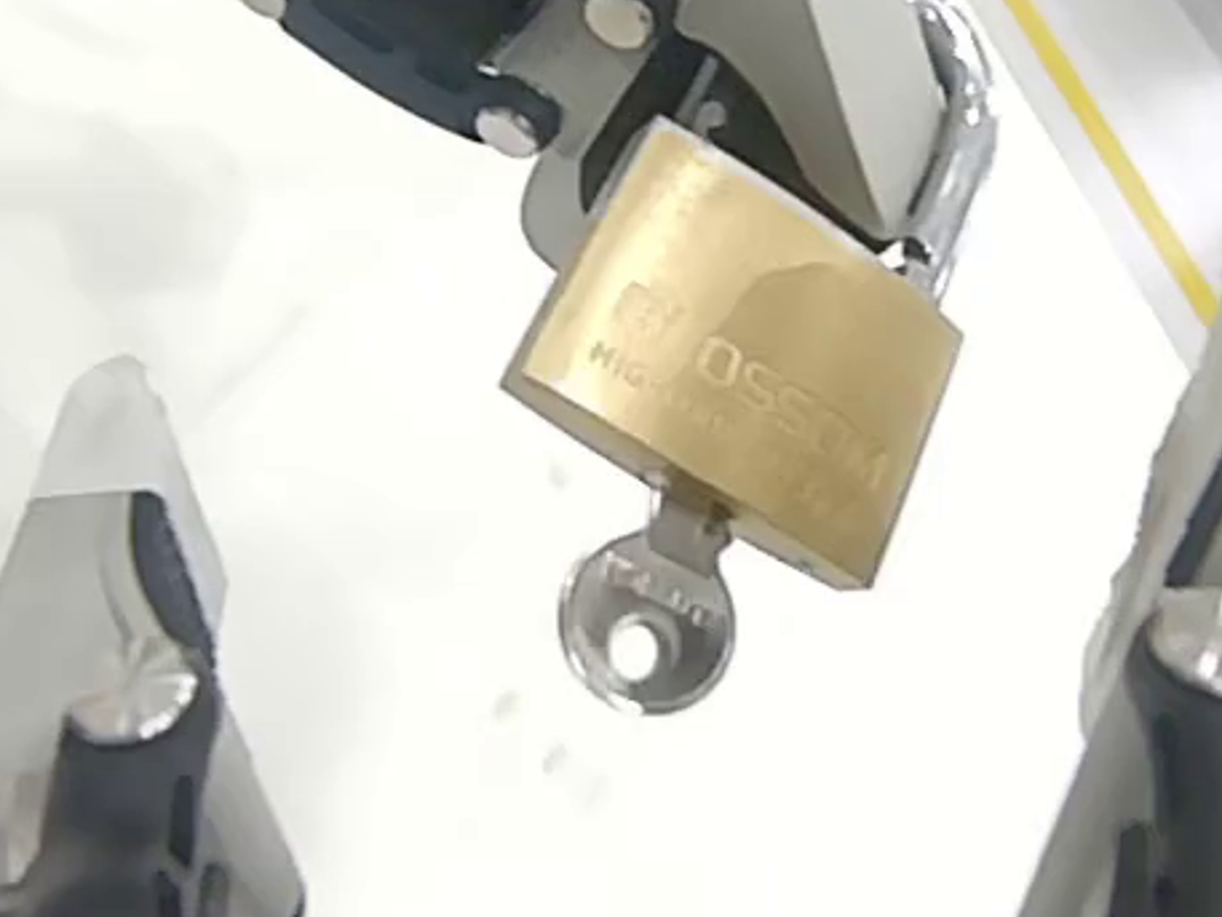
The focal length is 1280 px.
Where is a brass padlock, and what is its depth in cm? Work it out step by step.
Pixel: (720, 346)
Edges: (577, 256), (916, 459)
Span in the image = √((916 - 577)² + (459 - 256)²) = 395 px
True span ≈ 4.3 cm
Depth = focal length × true span / span in the image = 1280 × 4.3 / 395 = 13.9 cm
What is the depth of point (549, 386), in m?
0.124
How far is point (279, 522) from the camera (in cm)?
30.2
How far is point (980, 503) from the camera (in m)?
0.436
